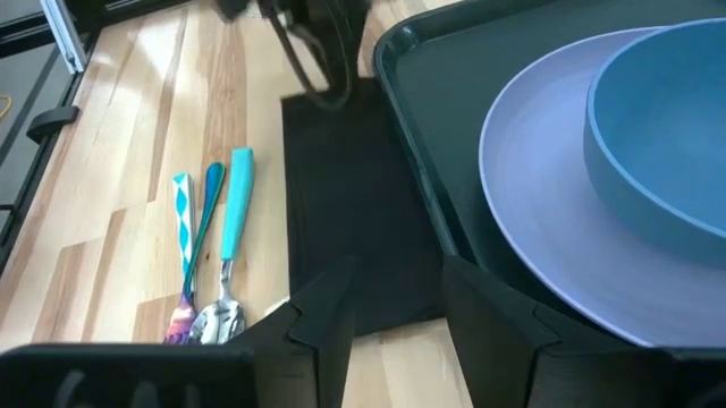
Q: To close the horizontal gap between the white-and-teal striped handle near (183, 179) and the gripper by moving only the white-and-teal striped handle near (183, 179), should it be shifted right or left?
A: right
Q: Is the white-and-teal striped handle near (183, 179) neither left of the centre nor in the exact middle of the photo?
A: no
